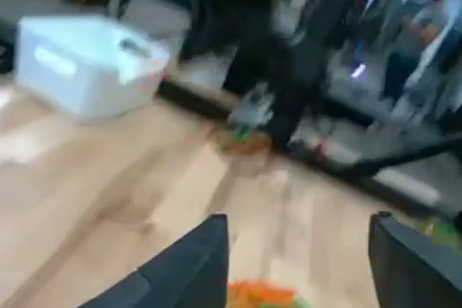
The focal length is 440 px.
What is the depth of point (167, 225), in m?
0.442
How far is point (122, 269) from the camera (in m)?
0.365
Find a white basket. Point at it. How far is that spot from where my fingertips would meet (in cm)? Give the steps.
Where the fingertips would meet: at (301, 233), depth ≈ 11.0 cm
White basket: at (89, 63), depth ≈ 51.2 cm
Forward = object depth - fingertip depth = 51.2 - 11.0 = 40.2 cm
Right of the fingertips ≈ -21.0 cm
Down from the fingertips ≈ -12.8 cm
Straight-line distance = sqrt(forward^2 + right^2 + down^2) = sqrt(40.2^2 + (-21.0)^2 + (-12.8)^2) = 47.1 cm
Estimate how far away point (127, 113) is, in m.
0.628
